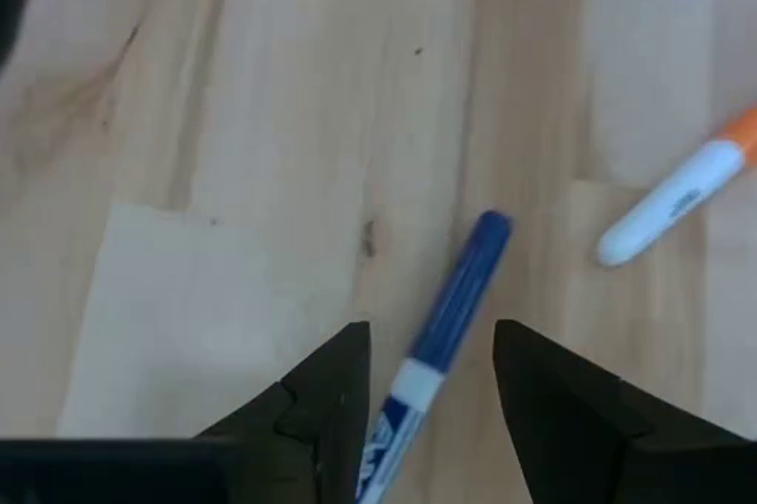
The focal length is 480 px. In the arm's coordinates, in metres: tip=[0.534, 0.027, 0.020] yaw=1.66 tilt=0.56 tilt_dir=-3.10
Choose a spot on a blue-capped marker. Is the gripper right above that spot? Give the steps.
Blue-capped marker: at (453, 299)
Spot straight below the gripper: (432, 347)
Gap right in the image ≈ 0.006 m
Gap up in the image ≈ 0.013 m
Image right, in the arm's axes = (cos(yaw), sin(yaw)) = (cos(1.66), sin(1.66)) = (-0.089, 0.996)
Image up, in the arm's axes = (-sin(yaw), cos(yaw)) = (-0.996, -0.089)
Move = gap right × image right + gap up × image up = 0.006 × (-0.089, 0.996) + 0.013 × (-0.996, -0.089) = (-0.013, 0.005) m
New position = tip + move = (0.534, 0.027) + (-0.013, 0.005) = (0.521, 0.032) m
Distance to move = √((-0.013)² + 0.005²) = 0.014 m
Lined up (within 0.02 m)? 0.014 < 0.02, so yes
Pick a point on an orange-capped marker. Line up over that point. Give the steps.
Orange-capped marker: at (700, 172)
Spot straight below the gripper: (432, 347)
Gap right in the image ≈ 0.078 m
Gap up in the image ≈ 0.048 m
Image right, in the arm's axes = (cos(yaw), sin(yaw)) = (cos(1.66), sin(1.66)) = (-0.089, 0.996)
Image up, in the arm's axes = (-sin(yaw), cos(yaw)) = (-0.996, -0.089)
Move = gap right × image right + gap up × image up = 0.078 × (-0.089, 0.996) + 0.048 × (-0.996, -0.089) = (-0.055, 0.073) m
New position = tip + move = (0.534, 0.027) + (-0.055, 0.073) = (0.479, 0.100) m
Distance to move = √((-0.055)² + 0.073²) = 0.091 m
Lined up before moving (within 0.02 m)? 0.091 ≥ 0.02, so no
